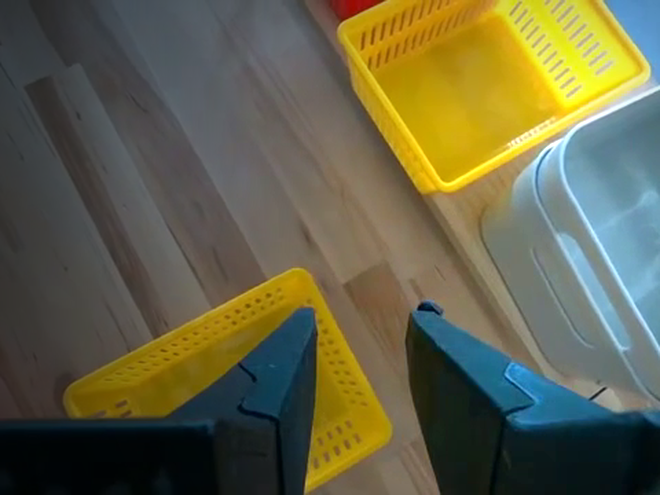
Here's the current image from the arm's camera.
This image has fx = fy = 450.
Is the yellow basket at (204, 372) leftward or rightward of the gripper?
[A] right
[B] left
B
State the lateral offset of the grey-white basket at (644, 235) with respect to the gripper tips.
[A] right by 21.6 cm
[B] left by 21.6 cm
A
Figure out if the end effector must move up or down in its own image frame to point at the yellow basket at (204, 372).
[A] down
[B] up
A
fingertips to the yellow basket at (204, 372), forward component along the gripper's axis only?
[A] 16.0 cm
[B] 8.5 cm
A
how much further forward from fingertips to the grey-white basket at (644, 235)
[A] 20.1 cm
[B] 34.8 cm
A
